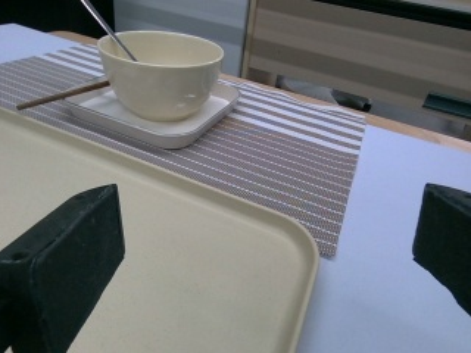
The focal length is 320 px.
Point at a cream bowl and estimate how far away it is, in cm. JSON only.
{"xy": [162, 84], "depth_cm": 27.8}
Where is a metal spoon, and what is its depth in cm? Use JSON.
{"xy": [99, 18], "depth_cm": 32.1}
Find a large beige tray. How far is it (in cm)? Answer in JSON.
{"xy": [208, 293], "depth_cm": 17.3}
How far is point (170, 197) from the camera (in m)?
0.233
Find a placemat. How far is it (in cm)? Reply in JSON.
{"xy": [274, 156], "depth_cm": 30.3}
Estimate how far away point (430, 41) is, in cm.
115.9
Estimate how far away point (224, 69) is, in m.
1.529
